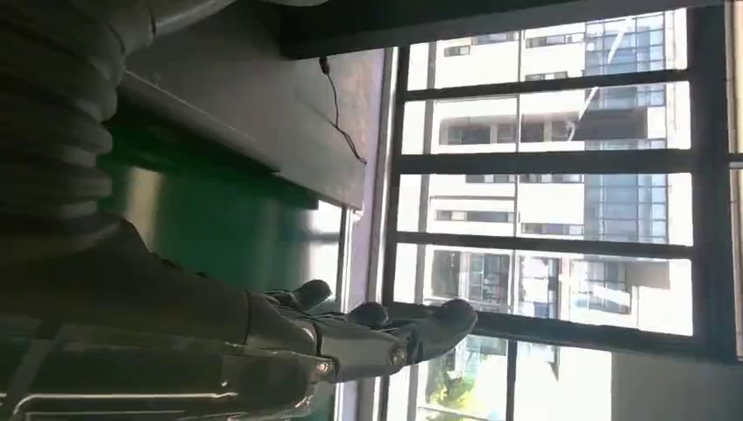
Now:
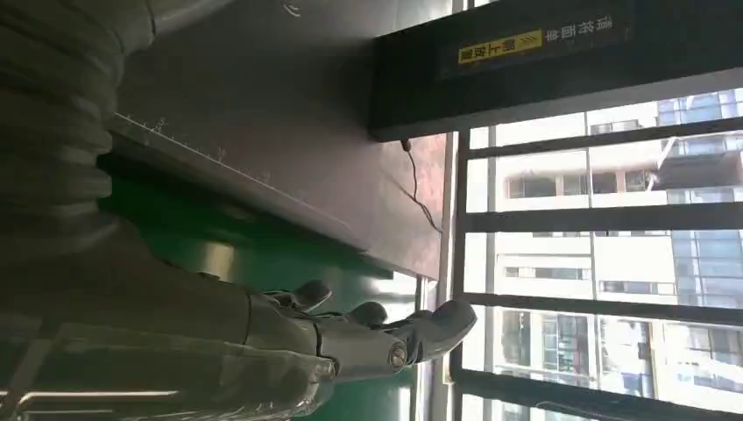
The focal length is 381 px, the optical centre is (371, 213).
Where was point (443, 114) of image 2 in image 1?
[356, 29]
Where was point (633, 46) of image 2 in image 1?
out of view
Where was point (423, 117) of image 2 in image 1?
[336, 32]
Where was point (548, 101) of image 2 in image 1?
[455, 18]
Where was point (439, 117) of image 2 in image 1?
[352, 33]
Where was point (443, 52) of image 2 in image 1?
out of view
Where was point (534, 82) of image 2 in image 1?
out of view
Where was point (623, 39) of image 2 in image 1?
out of view
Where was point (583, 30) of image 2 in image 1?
out of view
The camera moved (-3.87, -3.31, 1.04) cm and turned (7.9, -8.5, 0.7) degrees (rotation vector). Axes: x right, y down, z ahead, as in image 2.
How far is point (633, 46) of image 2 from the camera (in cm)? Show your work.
Same point in image 1: out of view, so can't triangulate
Depth ≈ 35.9 cm
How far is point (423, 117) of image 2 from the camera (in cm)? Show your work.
Same point in image 1: (336, 32)
Lens distortion: small
Corrected for the turn = (336, 32) rotated by (-7.9, 8.5, -0.7) degrees = (391, 93)
Disparity in x = 391 - 423 = -32 px
Pixels from centre = 391 - 371 = 20 px
Depth = (focal length × move right - pixels from centre × move ahead) / disparity = (381 × (-3.87) - 20 × 1.04) / (-32) = (-1474.47 - 20.8) / (-32) = -1495.27 / (-32) = 46.7 cm
